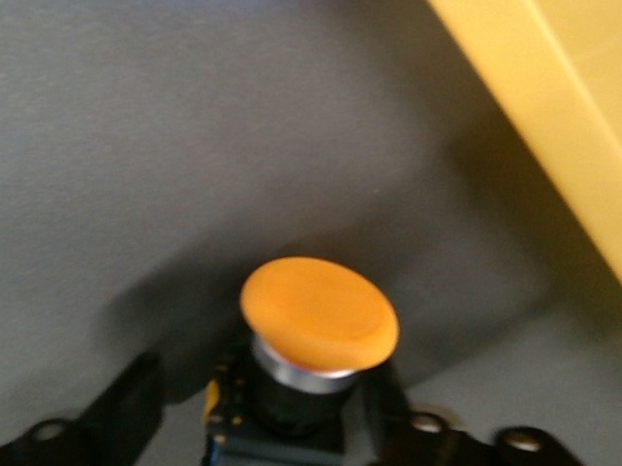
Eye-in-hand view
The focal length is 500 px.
How wide is the orange-yellow button located at (320,313) from the gripper's point of view (cm)? Number only.
3.6
Need depth of the orange-yellow button located at (320,313) from the camera. In cm, please. Number only.
11.7
